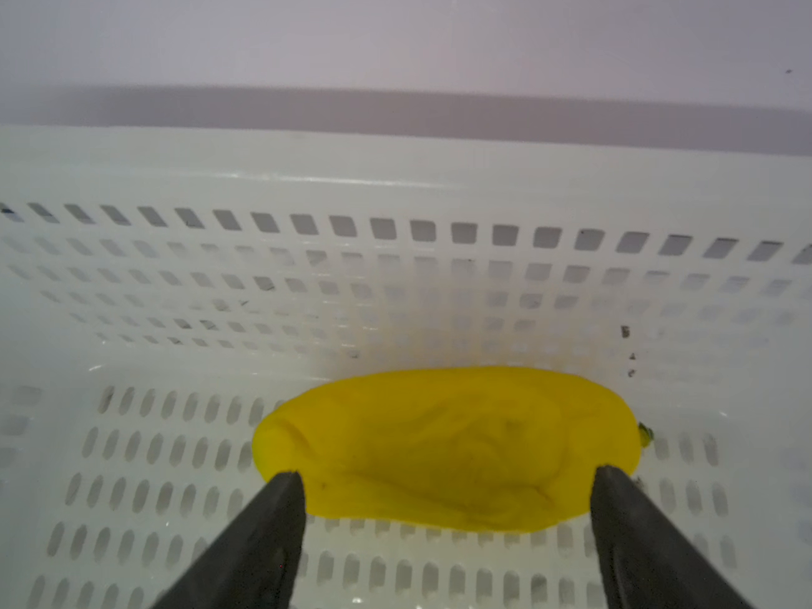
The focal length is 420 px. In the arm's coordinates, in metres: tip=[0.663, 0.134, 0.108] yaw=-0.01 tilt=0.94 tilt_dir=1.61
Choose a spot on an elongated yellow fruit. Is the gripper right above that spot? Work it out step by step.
Elongated yellow fruit: at (447, 445)
Going straight down, the gripper lands at: (443, 488)
Offset right in the picture ≈ 0.001 m
Offset up in the picture ≈ 0.010 m
Picture right, in the arm's axes = (cos(yaw), sin(yaw)) = (cos(-0.01), sin(-0.01)) = (1.000, -0.010)
Picture up, in the arm's axes = (-sin(yaw), cos(yaw)) = (0.010, 1.000)
Move = offset right * picture right + offset up * picture up = 0.001 * (1.000, -0.010) + 0.010 * (0.010, 1.000) = (0.001, 0.010) m
New position = tip + move = (0.663, 0.134) + (0.001, 0.010) = (0.664, 0.144) m
Length of the move = sqrt(0.001^2 + 0.010^2) = 0.010 m
Lined up (within 0.02 m)? 0.010 < 0.02, so yes
